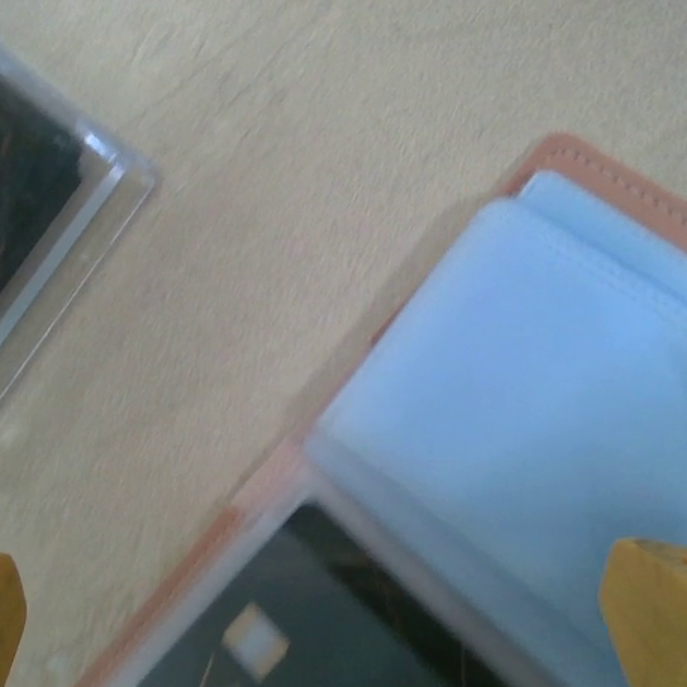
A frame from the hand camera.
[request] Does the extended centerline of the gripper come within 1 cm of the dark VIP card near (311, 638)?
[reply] No
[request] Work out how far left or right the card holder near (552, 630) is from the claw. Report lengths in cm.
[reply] Right by 4.2 cm
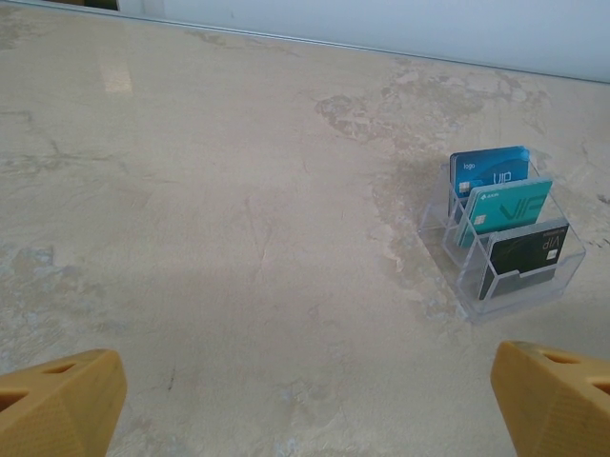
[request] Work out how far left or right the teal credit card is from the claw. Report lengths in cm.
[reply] Right by 17.4 cm
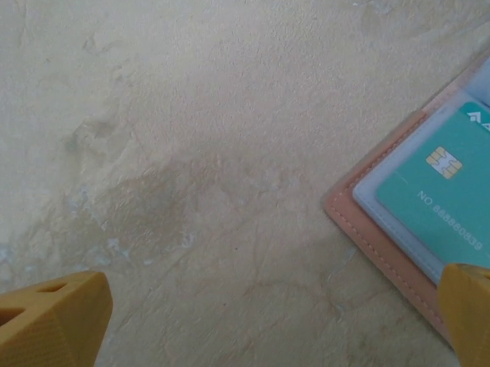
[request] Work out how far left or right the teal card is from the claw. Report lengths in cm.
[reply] Right by 7.2 cm
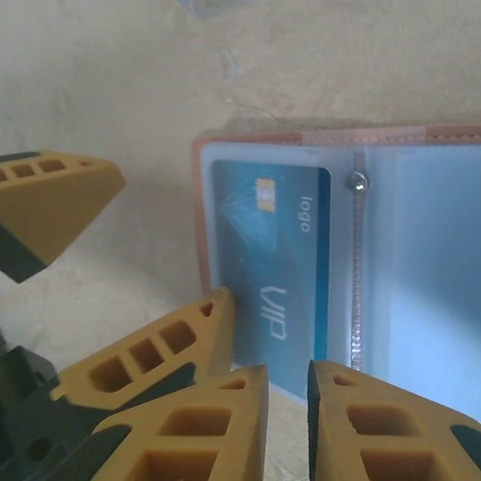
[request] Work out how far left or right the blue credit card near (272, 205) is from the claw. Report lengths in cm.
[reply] Left by 0.7 cm
